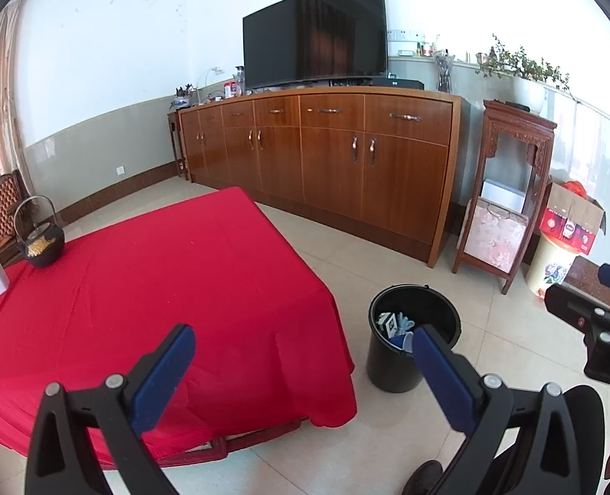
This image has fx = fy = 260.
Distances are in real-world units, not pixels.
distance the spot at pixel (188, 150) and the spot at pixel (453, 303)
Roughly 2.453 metres.
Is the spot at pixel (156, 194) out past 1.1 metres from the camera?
Yep.
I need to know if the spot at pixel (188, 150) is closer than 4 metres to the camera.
Yep.
